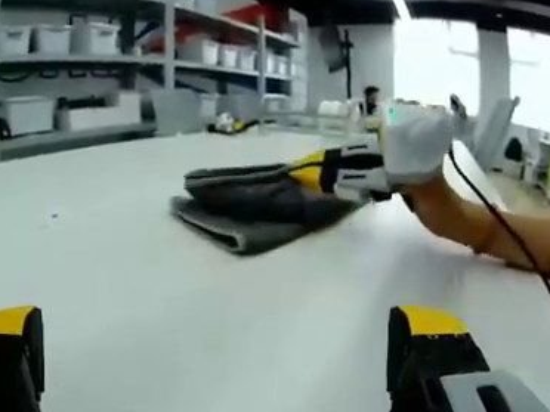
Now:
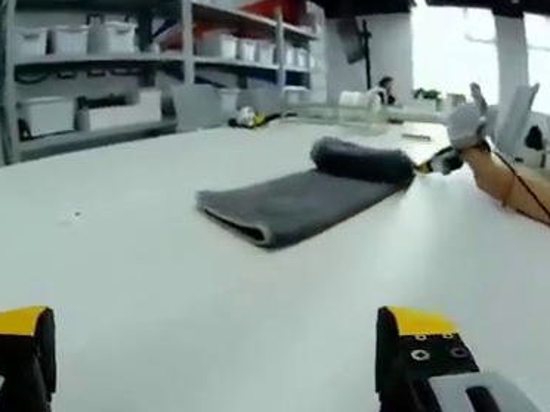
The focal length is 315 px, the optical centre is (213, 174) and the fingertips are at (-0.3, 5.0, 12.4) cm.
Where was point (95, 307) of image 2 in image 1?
[75, 308]
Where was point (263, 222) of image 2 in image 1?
[238, 229]
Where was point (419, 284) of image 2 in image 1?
[392, 293]
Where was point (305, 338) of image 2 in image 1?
[280, 345]
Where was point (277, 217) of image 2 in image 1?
[251, 225]
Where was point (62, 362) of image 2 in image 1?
[49, 362]
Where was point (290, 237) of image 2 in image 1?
[263, 244]
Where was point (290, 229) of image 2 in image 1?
[263, 237]
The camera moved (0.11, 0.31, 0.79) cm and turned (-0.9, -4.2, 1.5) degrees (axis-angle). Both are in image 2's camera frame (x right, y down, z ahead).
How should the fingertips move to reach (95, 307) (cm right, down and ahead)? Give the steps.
Same point in image 1: (75, 308)
Lens distortion: too large to triangulate
Depth by eye ≈ 21.5 cm
Right of the camera ≈ -9.2 cm
Down from the camera ≈ 10.3 cm
Offset = (right, down, depth) - fingertips = (-9.2, 10.3, 21.5) - (-0.3, 5.0, 12.4) = (-8.9, 5.3, 9.1) cm
Between the fingers? no
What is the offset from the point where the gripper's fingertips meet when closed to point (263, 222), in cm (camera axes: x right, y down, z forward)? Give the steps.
Same point in image 1: (238, 229)
Lens distortion: small
Corrected for the turn = (238, 229) rotated by (0.9, 4.2, -1.5) degrees = (263, 223)
Disparity in y = 223 - 222 = 1 px, too small to triangulate
Depth by eye ≈ 32.6 cm
Right of the camera = (x - centre x) × depth / focal length = (263 - 213) × 32.6 / 315 = 5.2 cm
Down from the camera = (y - centre y) × depth / focal length = (222 - 174) × 32.6 / 315 = 5.0 cm
Offset = (right, down, depth) - fingertips = (5.2, 5.0, 32.6) - (-0.3, 5.0, 12.4) = (5.5, 0.0, 20.2) cm
Between the fingers? no
